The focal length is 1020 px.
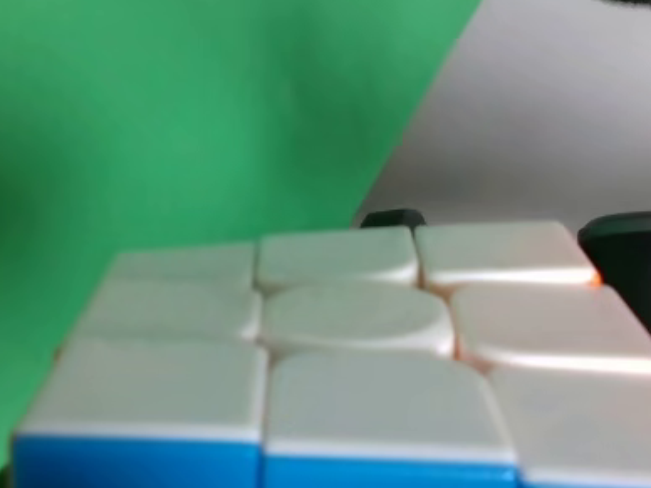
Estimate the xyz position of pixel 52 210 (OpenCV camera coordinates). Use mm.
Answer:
(-100, -12, 370)

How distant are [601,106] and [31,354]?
0.440m

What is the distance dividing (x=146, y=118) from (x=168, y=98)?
0.016 metres

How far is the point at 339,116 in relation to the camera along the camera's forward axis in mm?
516

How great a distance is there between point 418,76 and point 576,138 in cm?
16.4

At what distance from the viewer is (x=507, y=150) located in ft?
2.333

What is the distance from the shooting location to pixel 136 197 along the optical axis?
15.84 inches

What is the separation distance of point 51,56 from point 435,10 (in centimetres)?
28.2

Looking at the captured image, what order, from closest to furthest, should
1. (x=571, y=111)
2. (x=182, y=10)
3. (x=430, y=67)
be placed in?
1. (x=182, y=10)
2. (x=430, y=67)
3. (x=571, y=111)

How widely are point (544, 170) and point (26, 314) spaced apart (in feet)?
1.456

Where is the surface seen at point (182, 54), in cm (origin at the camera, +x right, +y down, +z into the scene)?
(-6.0, -7.9, 42.3)

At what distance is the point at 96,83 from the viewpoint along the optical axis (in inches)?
15.20

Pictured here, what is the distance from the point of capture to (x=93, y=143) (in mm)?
385

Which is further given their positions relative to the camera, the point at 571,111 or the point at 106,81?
the point at 571,111

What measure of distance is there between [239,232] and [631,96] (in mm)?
327

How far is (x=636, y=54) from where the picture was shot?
0.643 metres

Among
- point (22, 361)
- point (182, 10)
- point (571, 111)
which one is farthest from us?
point (571, 111)

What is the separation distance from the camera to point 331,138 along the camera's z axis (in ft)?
1.674

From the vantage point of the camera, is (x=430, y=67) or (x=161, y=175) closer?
(x=161, y=175)

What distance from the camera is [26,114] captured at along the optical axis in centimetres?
36.0

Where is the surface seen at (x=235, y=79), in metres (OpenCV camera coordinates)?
(-0.040, -0.073, 0.450)

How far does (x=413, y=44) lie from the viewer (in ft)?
1.875

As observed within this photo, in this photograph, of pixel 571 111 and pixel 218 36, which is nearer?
pixel 218 36
